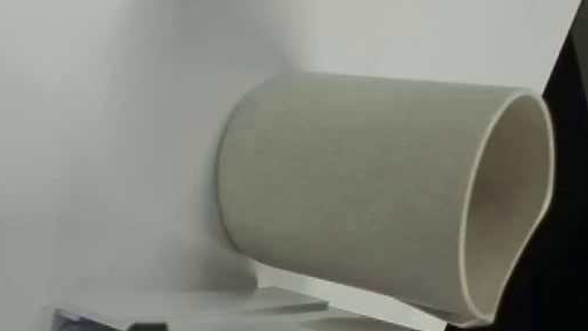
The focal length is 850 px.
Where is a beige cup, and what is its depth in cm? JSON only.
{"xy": [382, 174], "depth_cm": 27.1}
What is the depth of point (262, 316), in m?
0.28
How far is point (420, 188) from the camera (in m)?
0.26
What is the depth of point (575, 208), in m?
3.05
